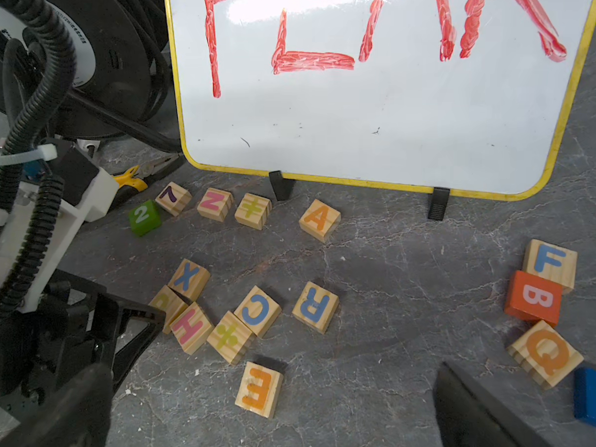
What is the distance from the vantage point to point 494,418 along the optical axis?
7.9cm

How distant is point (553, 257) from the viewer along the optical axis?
0.28m

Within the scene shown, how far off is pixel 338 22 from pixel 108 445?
15.26 inches

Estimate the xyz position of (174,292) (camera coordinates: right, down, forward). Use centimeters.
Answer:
(-12.3, 6.3, 32.3)

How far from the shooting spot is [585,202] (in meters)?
0.31

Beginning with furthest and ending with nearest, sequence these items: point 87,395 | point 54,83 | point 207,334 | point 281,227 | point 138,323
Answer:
1. point 281,227
2. point 207,334
3. point 138,323
4. point 54,83
5. point 87,395

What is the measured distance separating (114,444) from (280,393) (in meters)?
0.14

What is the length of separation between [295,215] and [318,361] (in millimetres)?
137

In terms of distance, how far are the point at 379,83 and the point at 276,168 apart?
12.7cm

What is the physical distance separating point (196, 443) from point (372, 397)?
141 millimetres

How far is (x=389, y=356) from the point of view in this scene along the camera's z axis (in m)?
0.27

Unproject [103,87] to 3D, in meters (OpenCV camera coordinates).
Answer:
(-0.231, -0.150, 0.364)

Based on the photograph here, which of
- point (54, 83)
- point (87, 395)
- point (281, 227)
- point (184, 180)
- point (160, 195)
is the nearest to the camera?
point (87, 395)

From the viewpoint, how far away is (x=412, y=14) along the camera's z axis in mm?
269

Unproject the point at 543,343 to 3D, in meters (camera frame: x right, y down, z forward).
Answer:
(0.169, 0.077, 0.250)

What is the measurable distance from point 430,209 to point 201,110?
25.2 centimetres

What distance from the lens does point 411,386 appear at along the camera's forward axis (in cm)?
26.2

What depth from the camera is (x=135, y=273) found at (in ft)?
1.14

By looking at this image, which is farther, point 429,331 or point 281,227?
point 281,227

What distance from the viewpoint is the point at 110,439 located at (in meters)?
0.27

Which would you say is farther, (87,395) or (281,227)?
(281,227)

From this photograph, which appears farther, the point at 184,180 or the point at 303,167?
the point at 184,180

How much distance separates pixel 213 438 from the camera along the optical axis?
0.865 feet
